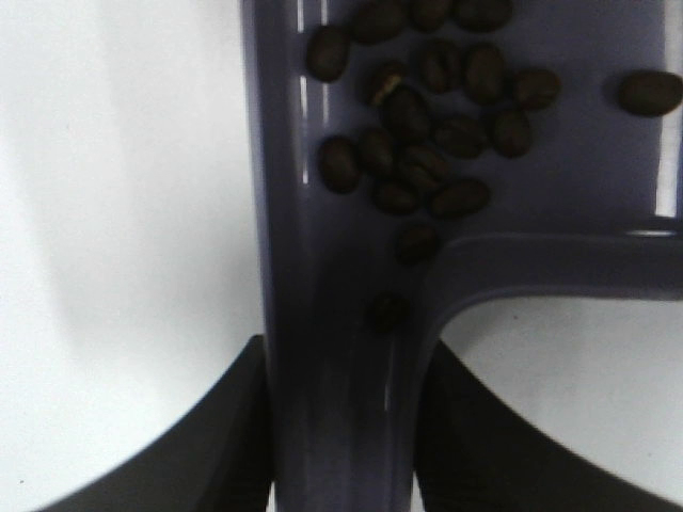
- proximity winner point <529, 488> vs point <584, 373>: point <529, 488>
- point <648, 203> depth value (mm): 122
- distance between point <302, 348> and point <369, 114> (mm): 58
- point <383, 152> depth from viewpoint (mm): 117
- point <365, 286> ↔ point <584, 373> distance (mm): 60
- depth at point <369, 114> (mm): 117
